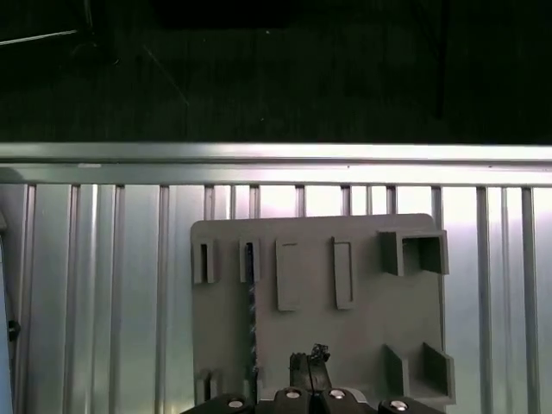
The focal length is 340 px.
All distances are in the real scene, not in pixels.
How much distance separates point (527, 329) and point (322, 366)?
0.828ft

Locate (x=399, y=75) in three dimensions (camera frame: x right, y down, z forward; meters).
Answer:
(0.403, -0.440, 1.103)

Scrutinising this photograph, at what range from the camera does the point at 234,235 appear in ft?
0.95

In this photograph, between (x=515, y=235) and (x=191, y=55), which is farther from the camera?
(x=191, y=55)

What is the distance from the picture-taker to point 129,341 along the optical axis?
0.29m

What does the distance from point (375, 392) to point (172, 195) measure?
9.48 inches

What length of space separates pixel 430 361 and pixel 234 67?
106.3cm

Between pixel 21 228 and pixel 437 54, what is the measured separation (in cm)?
117.1

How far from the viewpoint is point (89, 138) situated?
1.11 m

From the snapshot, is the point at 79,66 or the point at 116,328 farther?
the point at 79,66

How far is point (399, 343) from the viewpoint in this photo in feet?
0.94

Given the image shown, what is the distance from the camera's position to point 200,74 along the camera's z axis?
3.660ft

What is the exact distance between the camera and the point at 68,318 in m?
0.29

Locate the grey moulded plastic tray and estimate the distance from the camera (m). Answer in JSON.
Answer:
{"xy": [362, 336], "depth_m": 0.286}

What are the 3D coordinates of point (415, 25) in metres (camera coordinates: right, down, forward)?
(0.461, -0.613, 1.117)

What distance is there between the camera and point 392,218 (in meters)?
0.29

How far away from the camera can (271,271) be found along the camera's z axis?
0.941 ft
